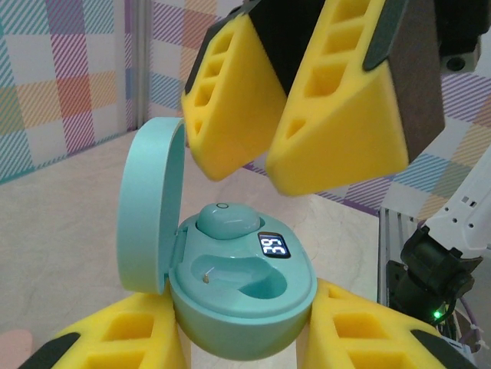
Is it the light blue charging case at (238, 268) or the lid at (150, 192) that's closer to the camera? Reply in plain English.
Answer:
From the camera's viewpoint, the closer of the light blue charging case at (238, 268) and the lid at (150, 192) is the lid.
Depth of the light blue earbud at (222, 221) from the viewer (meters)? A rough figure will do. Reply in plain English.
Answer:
In camera coordinates, the light blue earbud at (222, 221) has a depth of 0.09 m.
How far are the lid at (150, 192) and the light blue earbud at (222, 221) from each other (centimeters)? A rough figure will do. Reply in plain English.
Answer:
In the real scene, the lid at (150, 192) and the light blue earbud at (222, 221) are separated by 4 cm, point to point.
